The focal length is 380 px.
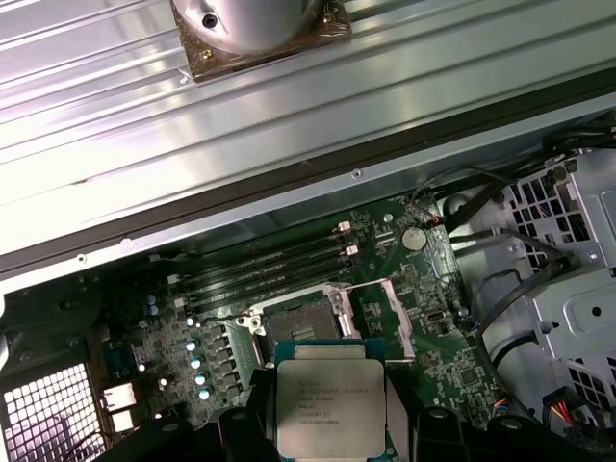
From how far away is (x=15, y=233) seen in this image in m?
0.36

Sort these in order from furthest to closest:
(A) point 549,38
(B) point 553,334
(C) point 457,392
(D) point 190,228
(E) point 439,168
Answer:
(A) point 549,38
(C) point 457,392
(E) point 439,168
(B) point 553,334
(D) point 190,228

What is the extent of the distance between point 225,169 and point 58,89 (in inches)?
7.26

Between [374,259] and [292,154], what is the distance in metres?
0.12

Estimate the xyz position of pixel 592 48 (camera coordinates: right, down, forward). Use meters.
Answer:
(0.267, -0.176, 0.353)

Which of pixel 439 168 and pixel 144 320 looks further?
pixel 144 320

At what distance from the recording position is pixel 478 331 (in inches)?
11.81

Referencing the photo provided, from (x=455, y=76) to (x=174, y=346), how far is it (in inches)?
13.94

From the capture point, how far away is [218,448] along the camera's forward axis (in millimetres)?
96

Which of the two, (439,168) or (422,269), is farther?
(422,269)

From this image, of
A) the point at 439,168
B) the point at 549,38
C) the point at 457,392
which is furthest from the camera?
the point at 549,38

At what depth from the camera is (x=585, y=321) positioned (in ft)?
0.78

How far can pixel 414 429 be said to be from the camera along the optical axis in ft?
0.34

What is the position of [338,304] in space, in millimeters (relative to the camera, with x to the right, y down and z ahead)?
(25, 57, 317)

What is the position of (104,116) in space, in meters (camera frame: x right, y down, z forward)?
(-0.198, -0.116, 0.367)

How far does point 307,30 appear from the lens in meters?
0.36

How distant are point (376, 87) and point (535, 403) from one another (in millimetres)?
317

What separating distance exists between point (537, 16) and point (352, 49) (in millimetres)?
178

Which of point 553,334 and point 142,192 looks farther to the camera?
point 142,192

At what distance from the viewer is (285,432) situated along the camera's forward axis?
149mm

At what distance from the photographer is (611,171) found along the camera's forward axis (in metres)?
0.25

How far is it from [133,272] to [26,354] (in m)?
0.10

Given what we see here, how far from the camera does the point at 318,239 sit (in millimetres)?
325
